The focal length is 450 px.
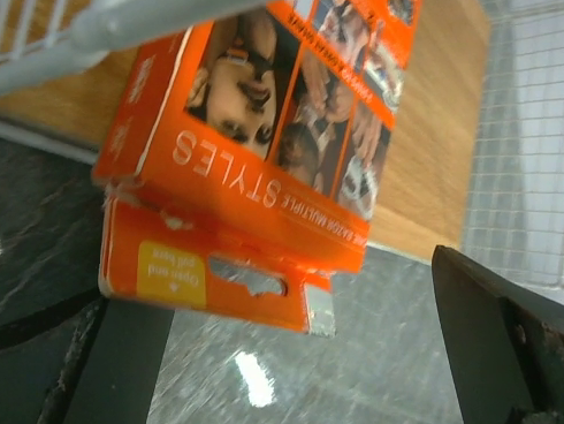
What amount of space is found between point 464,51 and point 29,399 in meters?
0.308

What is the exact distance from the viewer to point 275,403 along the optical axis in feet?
0.664

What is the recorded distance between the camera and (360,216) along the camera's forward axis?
16.8cm

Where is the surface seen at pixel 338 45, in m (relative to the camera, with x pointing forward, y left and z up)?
(0.149, -0.019, 0.056)

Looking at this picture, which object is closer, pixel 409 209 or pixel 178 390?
pixel 178 390

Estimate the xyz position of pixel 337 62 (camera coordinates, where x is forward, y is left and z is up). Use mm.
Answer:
(149, -19, 50)

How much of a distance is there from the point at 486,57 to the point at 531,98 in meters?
0.048

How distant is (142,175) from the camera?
103 mm

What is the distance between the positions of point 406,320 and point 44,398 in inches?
9.83

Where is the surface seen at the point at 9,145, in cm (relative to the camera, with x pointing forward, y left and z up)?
(11.8, 6.9, 1.7)

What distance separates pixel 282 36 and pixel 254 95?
0.021 meters

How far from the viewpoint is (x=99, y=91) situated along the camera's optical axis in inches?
4.65

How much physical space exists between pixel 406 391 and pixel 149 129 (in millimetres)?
266

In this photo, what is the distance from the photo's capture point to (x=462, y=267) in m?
0.118

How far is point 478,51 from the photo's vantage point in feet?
1.025

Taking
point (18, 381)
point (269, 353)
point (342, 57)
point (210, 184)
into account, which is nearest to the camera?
point (18, 381)

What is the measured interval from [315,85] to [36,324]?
10.0 centimetres

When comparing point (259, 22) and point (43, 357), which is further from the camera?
point (259, 22)

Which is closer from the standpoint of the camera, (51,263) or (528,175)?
(51,263)

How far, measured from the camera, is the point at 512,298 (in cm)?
9.4

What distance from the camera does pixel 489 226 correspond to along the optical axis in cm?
30.3

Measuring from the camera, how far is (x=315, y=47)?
140mm

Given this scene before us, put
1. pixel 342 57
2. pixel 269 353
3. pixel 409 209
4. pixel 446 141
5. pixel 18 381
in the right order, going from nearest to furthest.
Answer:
pixel 18 381
pixel 342 57
pixel 269 353
pixel 409 209
pixel 446 141
